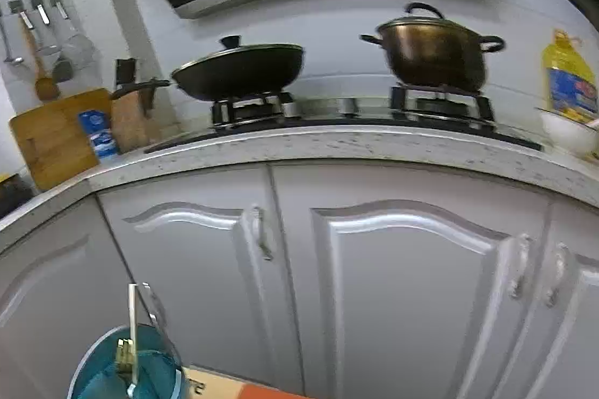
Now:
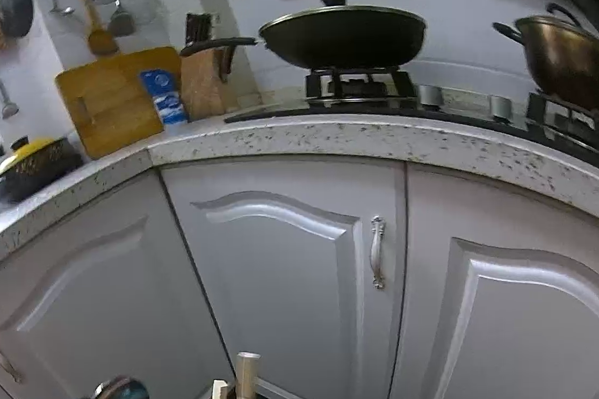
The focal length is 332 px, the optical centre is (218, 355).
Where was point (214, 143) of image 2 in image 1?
[135, 170]
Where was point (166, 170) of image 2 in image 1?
[102, 194]
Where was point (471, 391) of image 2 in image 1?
[363, 330]
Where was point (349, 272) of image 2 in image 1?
[244, 252]
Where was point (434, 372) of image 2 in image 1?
[328, 321]
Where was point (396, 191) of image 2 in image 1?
[264, 184]
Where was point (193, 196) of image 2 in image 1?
[124, 213]
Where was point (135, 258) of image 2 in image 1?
[81, 266]
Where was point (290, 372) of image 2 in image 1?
[219, 352]
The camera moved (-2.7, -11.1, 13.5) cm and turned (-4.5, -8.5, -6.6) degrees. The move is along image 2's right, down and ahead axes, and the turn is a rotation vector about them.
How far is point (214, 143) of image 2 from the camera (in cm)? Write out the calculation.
In image 1: (135, 170)
Lens distortion: too large to triangulate
Depth by eye ~ 40.8 cm
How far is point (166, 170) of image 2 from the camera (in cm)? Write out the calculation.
In image 1: (102, 194)
Lens distortion: too large to triangulate
Depth by eye ~ 54.0 cm
